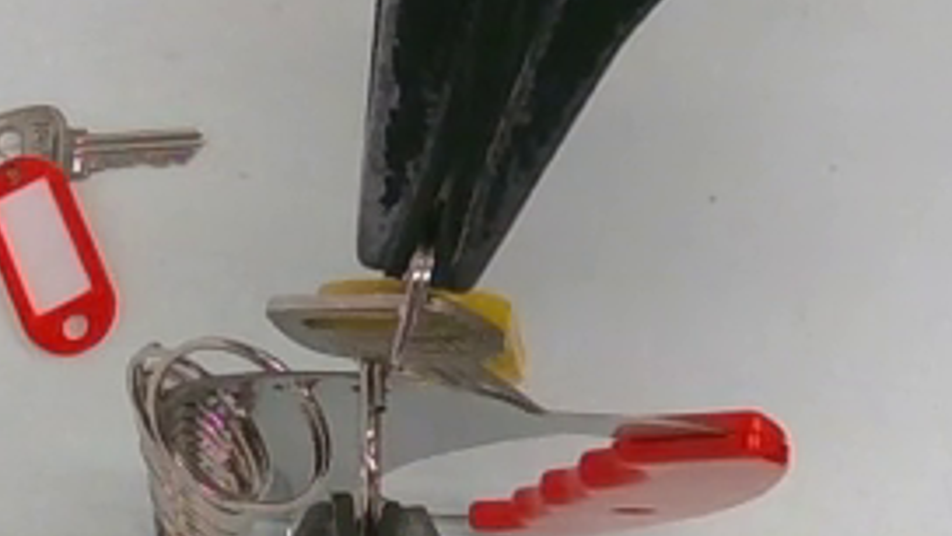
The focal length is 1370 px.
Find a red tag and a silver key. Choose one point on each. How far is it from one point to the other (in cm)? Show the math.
Red tag: at (33, 218), depth ≈ 31.1 cm
Silver key: at (33, 131), depth ≈ 32.0 cm
Offset across the image ≈ 2.2 cm
Depth offset = 32.0 − 31.1 = 0.9 cm
Distance = √(offset across the image² + depth offset²) = √(2.2² + 0.9²) = 2.4 cm
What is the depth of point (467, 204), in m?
0.13
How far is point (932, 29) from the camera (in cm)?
29.7
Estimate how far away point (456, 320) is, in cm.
14.6
